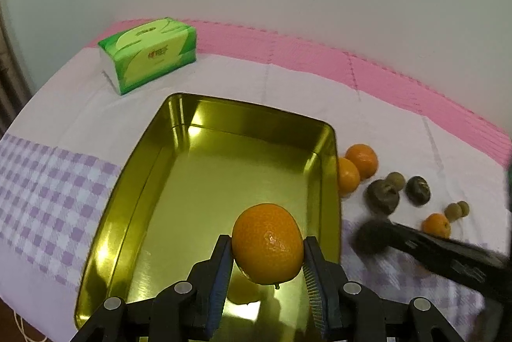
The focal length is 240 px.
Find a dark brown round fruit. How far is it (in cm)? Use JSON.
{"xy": [417, 189], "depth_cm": 25.1}
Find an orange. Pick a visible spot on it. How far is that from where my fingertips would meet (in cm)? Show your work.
Where the fingertips would meet: pixel (265, 242), depth: about 13.1 cm
Orange: pixel (266, 242), depth: about 10.4 cm
Forward = object depth - fingertip depth = 10.4 - 13.1 = -2.7 cm
Right of the fingertips: about 0.0 cm
Down from the fingertips: about -0.7 cm
Total distance = sqrt(forward^2 + right^2 + down^2) = sqrt((-2.7)^2 + 0.0^2 + (-0.7)^2) = 2.8 cm
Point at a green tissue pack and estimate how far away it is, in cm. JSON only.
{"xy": [147, 51], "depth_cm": 25.9}
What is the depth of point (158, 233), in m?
0.193
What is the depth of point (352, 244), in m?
0.218
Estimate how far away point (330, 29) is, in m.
0.416
